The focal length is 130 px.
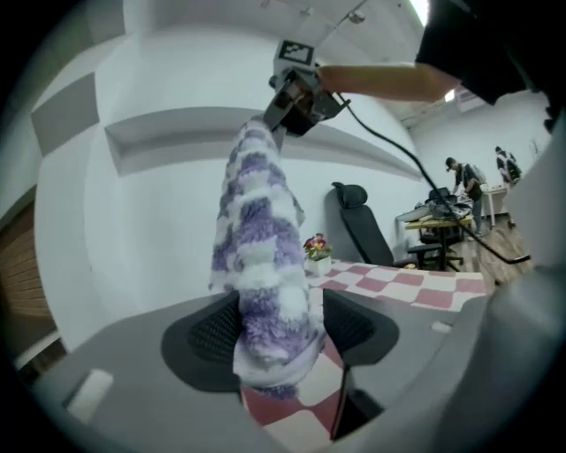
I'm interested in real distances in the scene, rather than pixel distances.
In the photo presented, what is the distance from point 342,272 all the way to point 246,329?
1.487 feet

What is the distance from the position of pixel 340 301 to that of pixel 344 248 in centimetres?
82.1

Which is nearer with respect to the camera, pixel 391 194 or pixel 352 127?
pixel 352 127

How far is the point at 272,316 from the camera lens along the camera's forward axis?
82 mm

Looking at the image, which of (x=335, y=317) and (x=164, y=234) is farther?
(x=164, y=234)

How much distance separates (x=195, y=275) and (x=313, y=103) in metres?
0.616

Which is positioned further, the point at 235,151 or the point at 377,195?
the point at 377,195

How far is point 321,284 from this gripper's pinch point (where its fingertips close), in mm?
354

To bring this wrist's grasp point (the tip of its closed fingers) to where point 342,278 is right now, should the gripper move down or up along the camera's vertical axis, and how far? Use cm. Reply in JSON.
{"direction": "down", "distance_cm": 12.5}

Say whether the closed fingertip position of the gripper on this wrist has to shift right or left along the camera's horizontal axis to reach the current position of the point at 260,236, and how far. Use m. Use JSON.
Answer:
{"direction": "left", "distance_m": 0.026}

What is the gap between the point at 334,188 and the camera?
2.685ft

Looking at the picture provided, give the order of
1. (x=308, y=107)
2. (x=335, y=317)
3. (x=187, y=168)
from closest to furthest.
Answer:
(x=335, y=317), (x=308, y=107), (x=187, y=168)

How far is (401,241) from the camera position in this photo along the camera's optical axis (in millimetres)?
1281

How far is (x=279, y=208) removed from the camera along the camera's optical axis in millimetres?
121

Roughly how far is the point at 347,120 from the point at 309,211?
72.7 cm

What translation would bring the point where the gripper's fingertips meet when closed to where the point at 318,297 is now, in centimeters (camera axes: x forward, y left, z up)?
(23.1, -9.2, -14.9)

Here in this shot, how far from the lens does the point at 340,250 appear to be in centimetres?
78.3

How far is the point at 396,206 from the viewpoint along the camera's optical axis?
1295 mm

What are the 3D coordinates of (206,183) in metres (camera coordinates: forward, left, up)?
(0.496, 0.316, 0.175)

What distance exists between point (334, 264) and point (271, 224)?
0.525 meters

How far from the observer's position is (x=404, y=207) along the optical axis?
144.8 centimetres

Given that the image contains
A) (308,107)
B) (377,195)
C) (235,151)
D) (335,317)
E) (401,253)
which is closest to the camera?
(335,317)

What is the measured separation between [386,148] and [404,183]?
3.441 feet

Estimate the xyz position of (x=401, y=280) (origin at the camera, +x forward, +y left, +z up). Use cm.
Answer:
(28.2, -32.7, -15.3)

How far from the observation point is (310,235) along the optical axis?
0.691 meters

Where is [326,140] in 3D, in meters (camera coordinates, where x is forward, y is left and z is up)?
(0.802, -0.301, 0.589)

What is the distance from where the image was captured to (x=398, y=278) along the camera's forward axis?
0.298m
